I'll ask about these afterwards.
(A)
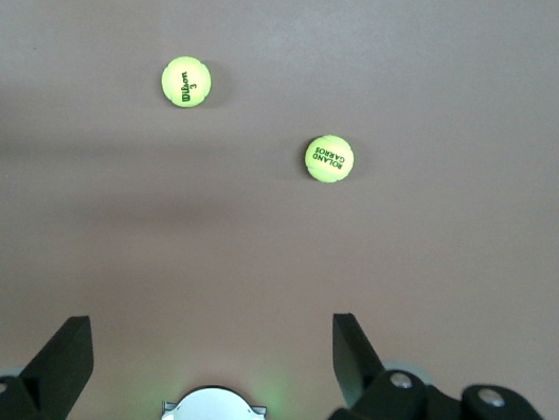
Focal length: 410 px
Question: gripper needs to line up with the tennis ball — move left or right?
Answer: left

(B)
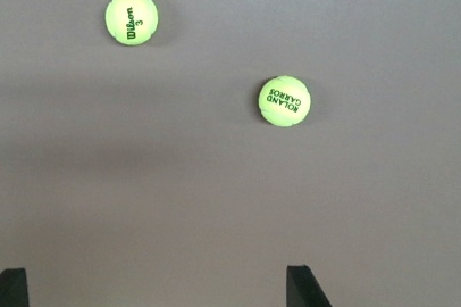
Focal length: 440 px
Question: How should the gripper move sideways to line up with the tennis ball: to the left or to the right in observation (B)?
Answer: left

